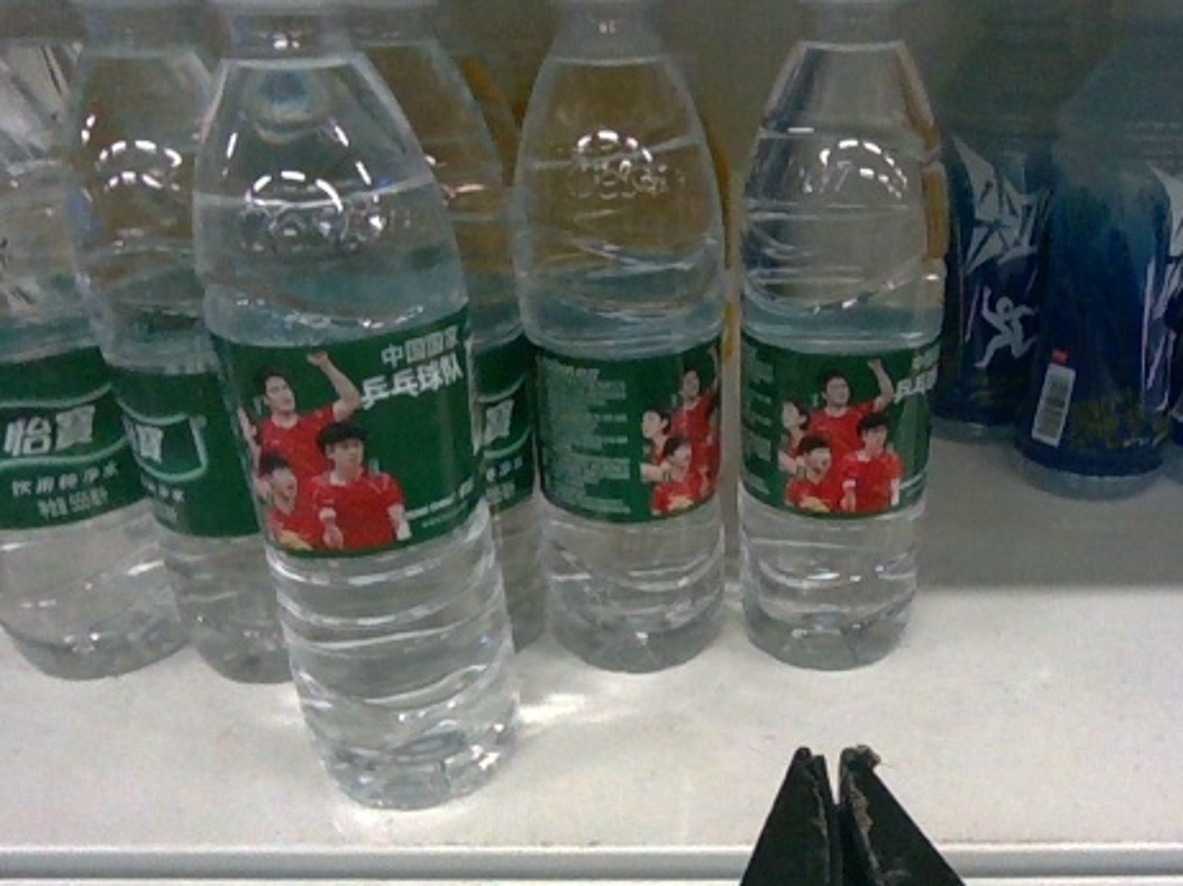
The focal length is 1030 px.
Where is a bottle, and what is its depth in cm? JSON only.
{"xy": [329, 262], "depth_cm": 22.3}
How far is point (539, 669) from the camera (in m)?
0.36
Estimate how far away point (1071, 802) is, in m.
0.31
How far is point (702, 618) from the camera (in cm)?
36.0
